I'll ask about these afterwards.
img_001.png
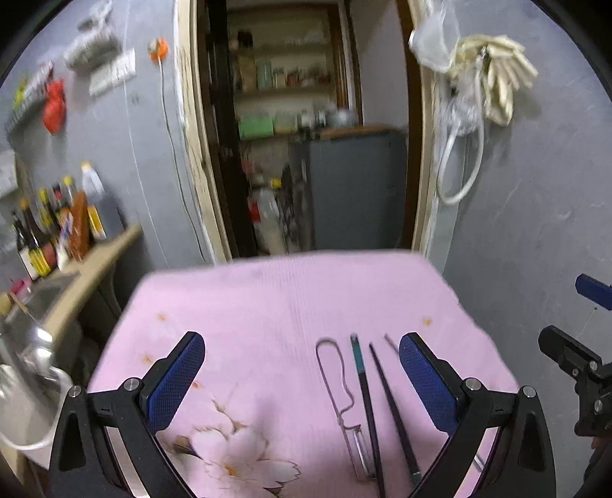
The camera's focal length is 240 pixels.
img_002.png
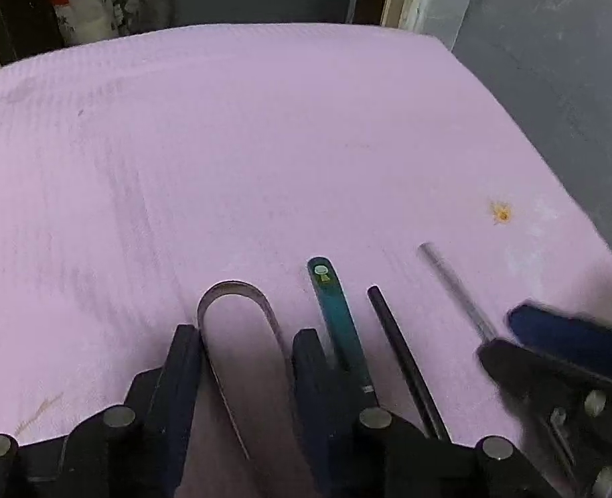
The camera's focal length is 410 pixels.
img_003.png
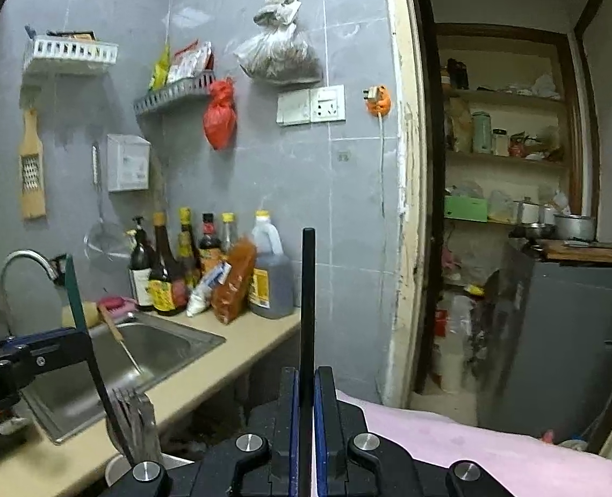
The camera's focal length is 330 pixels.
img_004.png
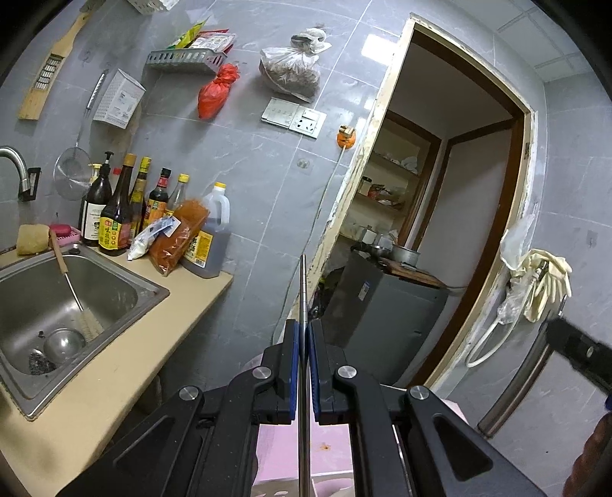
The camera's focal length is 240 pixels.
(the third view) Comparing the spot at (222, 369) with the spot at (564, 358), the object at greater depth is the spot at (564, 358).
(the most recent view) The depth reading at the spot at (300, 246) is 26.7 inches.
